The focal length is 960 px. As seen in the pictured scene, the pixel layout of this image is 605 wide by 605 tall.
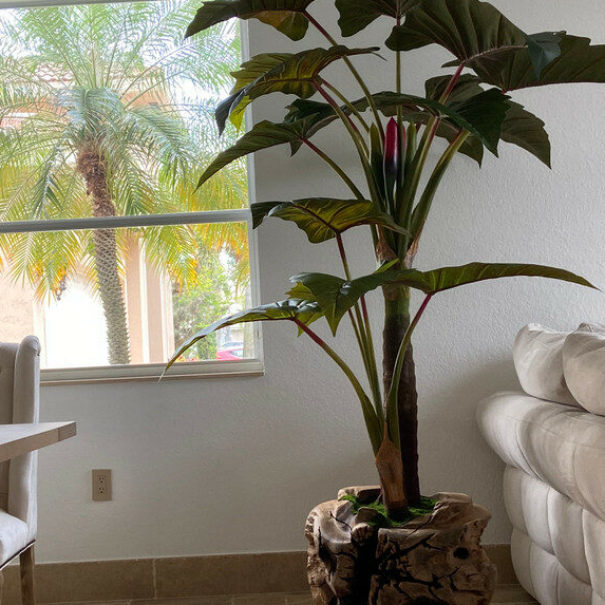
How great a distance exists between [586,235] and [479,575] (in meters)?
1.45

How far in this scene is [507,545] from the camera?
3.34 meters

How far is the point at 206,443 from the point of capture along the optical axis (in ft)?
11.0

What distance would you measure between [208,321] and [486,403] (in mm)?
1027

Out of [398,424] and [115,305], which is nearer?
[398,424]

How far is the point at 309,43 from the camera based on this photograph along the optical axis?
11.2 ft

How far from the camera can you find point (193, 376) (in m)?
3.37

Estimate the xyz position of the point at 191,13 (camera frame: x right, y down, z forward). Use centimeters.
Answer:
(-41, -107, 353)

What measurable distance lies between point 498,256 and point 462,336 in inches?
12.2

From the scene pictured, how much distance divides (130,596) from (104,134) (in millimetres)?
1664

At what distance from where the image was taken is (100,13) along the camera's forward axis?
353 centimetres

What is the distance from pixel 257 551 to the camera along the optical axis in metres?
3.34

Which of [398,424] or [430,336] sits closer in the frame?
[398,424]

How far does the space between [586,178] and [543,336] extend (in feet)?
2.82

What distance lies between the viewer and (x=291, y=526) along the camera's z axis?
3361 millimetres

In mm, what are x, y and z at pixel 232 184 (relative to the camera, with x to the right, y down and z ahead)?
(-256, -433, 3501)

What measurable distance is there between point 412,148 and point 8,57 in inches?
68.5

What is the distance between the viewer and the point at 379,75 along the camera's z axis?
340cm

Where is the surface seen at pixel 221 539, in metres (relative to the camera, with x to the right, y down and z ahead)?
(-0.29, 0.83, 3.35)

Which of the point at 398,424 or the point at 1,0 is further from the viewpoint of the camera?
the point at 1,0

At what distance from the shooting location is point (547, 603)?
2.78 m
